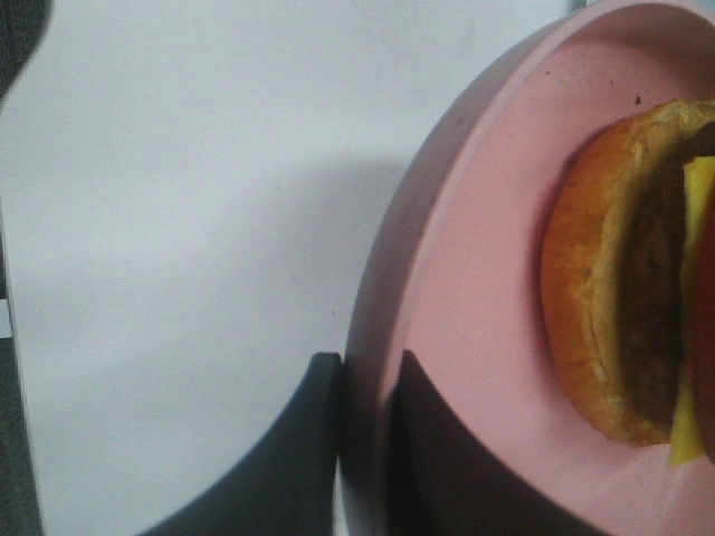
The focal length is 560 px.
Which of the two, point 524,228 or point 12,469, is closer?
point 524,228

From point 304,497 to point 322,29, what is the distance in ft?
0.83

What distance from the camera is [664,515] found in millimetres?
179

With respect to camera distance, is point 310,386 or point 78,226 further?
point 78,226

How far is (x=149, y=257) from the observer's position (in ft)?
0.80

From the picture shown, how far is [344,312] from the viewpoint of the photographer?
0.31 metres

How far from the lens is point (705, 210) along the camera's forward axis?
5.09 inches

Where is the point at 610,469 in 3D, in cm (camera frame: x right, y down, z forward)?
(7.7, 6.9, 17.3)

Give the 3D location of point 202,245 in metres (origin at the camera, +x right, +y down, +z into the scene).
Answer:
(-0.072, 0.000, 0.259)

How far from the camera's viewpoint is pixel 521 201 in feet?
0.50

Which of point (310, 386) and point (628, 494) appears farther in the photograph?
point (628, 494)

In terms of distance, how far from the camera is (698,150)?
141 millimetres

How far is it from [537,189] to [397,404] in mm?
86

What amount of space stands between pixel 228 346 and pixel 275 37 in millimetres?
150

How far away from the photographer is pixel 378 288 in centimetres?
10.5

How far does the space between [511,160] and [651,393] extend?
0.229 ft

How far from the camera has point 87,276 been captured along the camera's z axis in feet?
0.76

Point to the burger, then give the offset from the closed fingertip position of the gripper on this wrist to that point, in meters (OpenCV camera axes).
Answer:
(602, 302), offset (0.063, -0.017, 0.025)
